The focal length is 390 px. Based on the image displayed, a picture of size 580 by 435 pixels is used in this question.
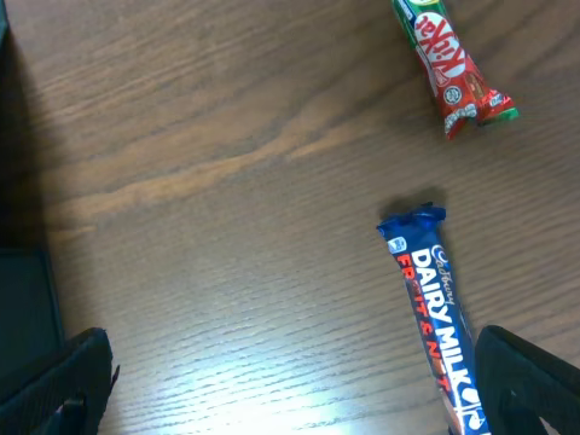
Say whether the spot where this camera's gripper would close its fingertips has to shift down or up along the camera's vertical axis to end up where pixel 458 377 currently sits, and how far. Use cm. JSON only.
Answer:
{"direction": "down", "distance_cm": 4.8}

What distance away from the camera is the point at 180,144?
0.258 m

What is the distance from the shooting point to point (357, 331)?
9.28 inches

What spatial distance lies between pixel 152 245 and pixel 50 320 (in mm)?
85

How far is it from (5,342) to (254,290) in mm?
144

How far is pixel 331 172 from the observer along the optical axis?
0.242 m

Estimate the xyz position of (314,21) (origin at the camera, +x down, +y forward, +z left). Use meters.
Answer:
(-0.125, 0.249, -0.016)

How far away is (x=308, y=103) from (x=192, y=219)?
0.105 meters

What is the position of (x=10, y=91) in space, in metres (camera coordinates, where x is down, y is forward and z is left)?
(-0.091, 0.279, 0.202)

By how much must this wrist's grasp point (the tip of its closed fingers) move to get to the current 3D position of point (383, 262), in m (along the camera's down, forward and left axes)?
(-0.007, 0.140, -0.057)

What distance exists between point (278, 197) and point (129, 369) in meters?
0.149

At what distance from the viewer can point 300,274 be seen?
242 millimetres

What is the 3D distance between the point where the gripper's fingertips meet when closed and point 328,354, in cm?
15.2

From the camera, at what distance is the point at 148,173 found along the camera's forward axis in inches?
10.24

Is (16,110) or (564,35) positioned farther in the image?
(16,110)

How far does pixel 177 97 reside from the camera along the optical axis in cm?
26.0

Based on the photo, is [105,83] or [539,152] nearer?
[539,152]

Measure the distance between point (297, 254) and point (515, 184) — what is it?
13.4 cm

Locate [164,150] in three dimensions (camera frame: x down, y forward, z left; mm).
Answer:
(-45, 259, 83)

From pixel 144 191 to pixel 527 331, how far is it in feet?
0.817

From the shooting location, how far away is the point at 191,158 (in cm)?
25.6

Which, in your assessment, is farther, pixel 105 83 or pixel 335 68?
pixel 105 83

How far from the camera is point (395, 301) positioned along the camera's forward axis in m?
0.233

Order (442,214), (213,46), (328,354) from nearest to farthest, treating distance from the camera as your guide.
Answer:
(442,214) < (328,354) < (213,46)

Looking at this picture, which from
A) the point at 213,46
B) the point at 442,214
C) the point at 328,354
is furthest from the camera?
the point at 213,46

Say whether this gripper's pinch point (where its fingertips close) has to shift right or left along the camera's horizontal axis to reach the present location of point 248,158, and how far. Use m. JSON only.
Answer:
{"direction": "left", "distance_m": 0.026}

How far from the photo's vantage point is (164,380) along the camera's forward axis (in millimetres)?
252
